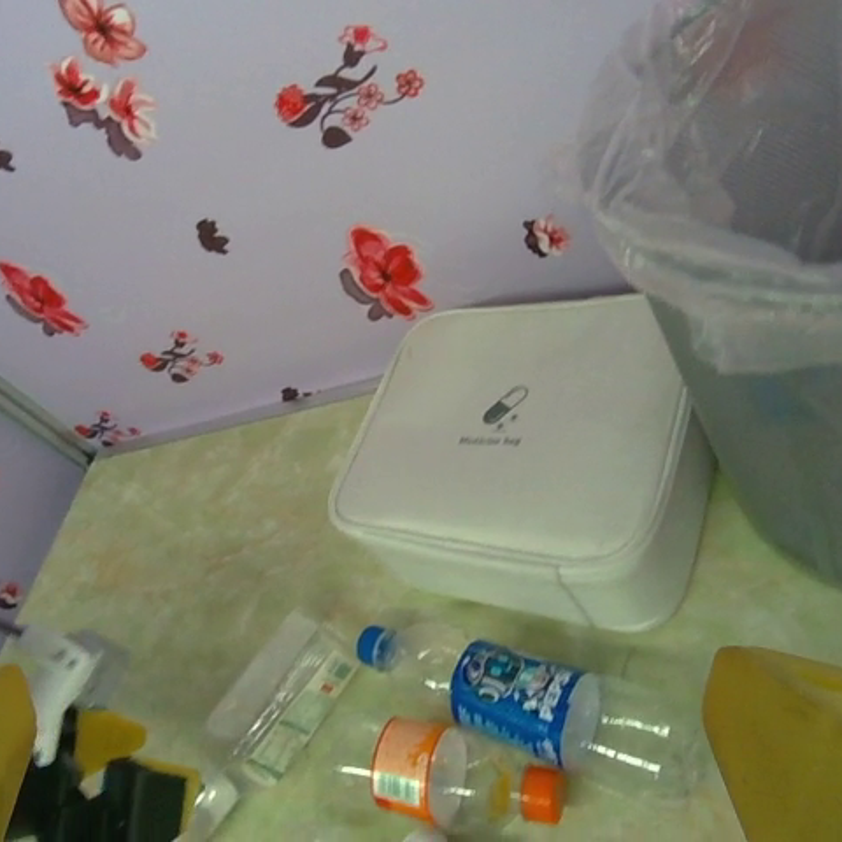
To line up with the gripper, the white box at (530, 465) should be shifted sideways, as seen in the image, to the left.
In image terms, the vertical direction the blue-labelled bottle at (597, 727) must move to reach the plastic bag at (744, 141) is up.
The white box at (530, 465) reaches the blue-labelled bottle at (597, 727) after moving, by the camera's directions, 2 centimeters right, 15 centimeters down and 8 centimeters back.
